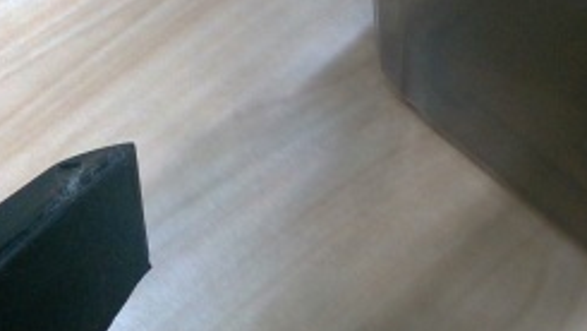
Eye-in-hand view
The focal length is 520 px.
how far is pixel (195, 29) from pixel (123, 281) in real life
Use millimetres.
111
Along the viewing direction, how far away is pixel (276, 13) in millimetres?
181
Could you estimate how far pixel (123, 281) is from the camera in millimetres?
91
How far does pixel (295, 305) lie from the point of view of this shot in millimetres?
142
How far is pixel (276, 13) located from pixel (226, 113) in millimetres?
42
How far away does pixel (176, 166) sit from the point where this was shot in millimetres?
161
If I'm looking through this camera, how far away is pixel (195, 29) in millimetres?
181
